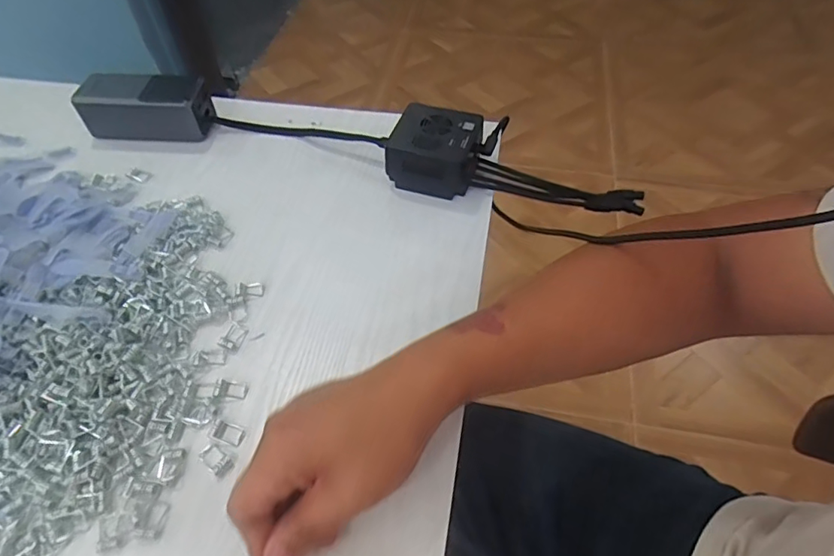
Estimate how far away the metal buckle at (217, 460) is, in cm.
35.2
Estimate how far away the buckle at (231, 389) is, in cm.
38.3
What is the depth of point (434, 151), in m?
0.47
